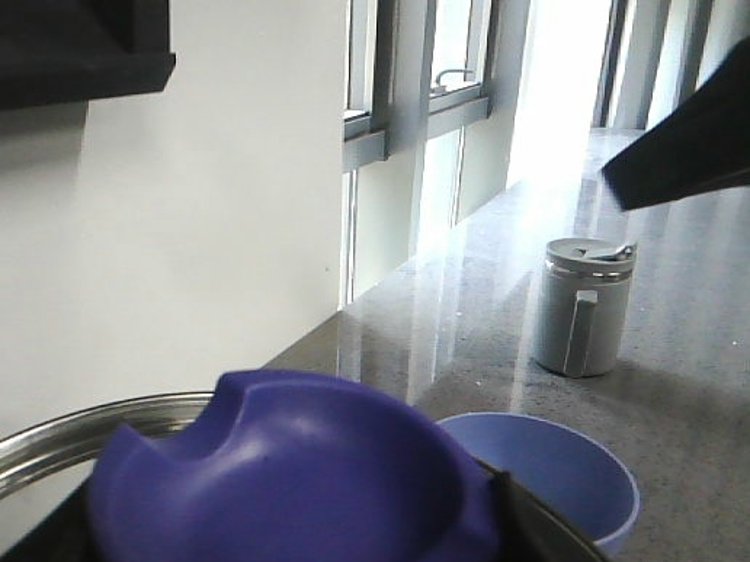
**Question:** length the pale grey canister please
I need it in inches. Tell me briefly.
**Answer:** 5.5 in, roughly.

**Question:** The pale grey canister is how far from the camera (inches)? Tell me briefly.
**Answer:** 27.2 in from the camera.

